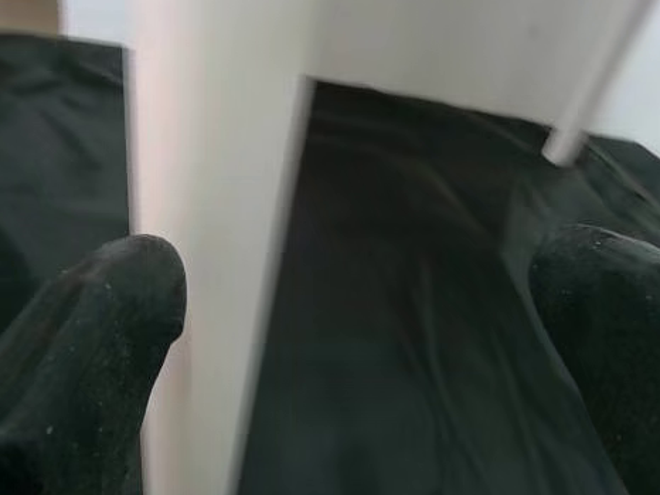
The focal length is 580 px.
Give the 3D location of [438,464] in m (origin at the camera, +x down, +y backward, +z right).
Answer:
(0.114, -0.309, 0.057)

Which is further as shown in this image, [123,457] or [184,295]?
[184,295]

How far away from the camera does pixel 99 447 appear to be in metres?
0.07

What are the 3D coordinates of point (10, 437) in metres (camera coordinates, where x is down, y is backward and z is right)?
(0.018, -0.055, -0.031)

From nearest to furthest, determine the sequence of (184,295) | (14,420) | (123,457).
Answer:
(14,420) → (123,457) → (184,295)

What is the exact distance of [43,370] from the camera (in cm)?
6.1

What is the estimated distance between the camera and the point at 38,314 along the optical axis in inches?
2.66

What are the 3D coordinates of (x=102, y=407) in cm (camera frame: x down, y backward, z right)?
(1.9, -6.9, -2.7)

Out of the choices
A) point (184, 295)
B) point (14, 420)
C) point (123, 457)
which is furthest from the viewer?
point (184, 295)

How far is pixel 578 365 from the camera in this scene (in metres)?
0.09

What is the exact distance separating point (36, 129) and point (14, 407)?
0.49 m

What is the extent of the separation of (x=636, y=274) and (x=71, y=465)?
0.07 metres

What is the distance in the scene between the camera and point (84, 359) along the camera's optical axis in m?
0.07

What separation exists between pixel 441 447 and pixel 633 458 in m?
0.26

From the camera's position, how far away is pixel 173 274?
9.5 centimetres

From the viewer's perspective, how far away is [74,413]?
0.06 meters

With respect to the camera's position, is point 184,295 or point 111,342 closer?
point 111,342

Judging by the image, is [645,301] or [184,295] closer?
[645,301]

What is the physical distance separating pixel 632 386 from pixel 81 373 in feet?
0.22

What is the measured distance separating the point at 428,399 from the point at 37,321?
0.31 meters

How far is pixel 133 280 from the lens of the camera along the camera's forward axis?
80mm

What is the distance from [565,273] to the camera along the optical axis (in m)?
0.09
